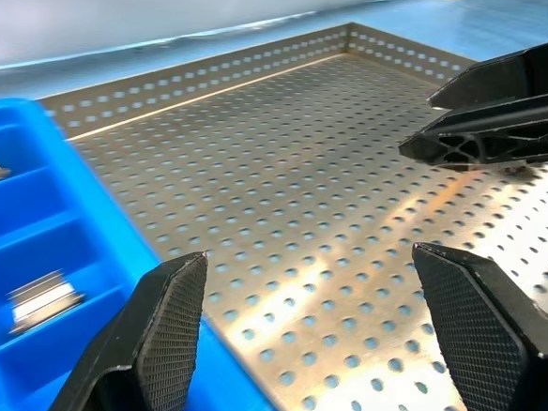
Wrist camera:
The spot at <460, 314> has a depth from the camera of 8.0 centimeters.
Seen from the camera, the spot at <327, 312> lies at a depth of 21.5 centimeters.
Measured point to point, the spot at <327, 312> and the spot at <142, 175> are 19.1 centimeters apart.
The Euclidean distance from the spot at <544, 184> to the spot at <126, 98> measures 38.9 centimeters.
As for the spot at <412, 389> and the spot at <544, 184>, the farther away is the spot at <544, 184>.
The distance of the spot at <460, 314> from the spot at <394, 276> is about 16.1 centimeters.
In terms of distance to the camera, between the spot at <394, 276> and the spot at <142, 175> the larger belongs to the spot at <142, 175>.
